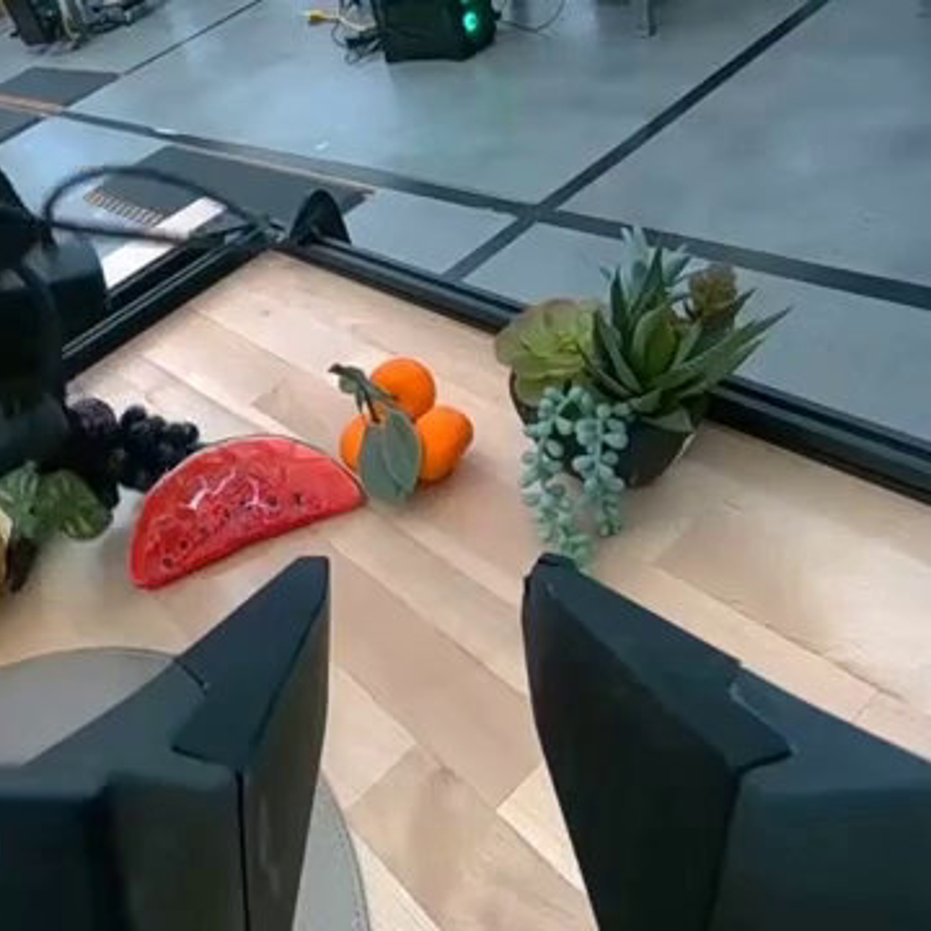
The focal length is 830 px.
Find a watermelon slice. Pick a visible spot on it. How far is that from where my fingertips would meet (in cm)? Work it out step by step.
Where the fingertips would meet: pixel (438, 603), depth ~ 10.9 cm
Watermelon slice: pixel (257, 487), depth ~ 51.4 cm
Forward = object depth - fingertip depth = 51.4 - 10.9 = 40.5 cm
Right of the fingertips ~ -7.3 cm
Down from the fingertips ~ -0.2 cm
Distance = sqrt(forward**2 + right**2 + down**2) = sqrt(40.5**2 + (-7.3)**2 + (-0.2)**2) = 41.2 cm
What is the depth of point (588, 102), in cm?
294.7
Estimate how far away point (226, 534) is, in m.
0.505
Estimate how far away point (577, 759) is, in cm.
8.8
